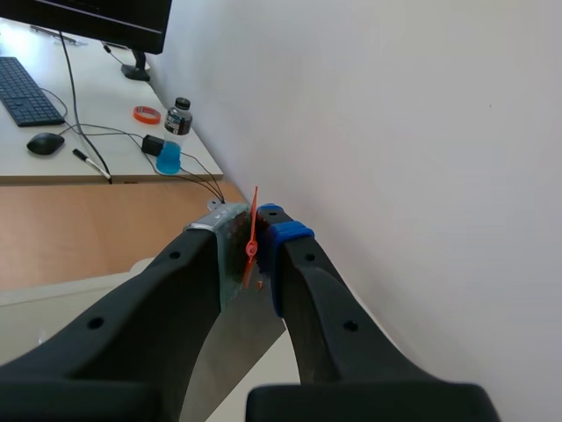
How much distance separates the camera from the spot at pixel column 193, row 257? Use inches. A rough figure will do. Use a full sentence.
The spot at pixel column 193, row 257 lies at roughly 3 inches from the camera.
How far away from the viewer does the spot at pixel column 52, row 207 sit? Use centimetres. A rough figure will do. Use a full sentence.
The distance from the camera to the spot at pixel column 52, row 207 is 75 centimetres.
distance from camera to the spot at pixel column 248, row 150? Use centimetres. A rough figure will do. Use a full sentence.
From the lens, the spot at pixel column 248, row 150 is about 104 centimetres away.
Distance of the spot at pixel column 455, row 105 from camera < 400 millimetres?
No.
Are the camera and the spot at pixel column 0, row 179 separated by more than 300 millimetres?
Yes.
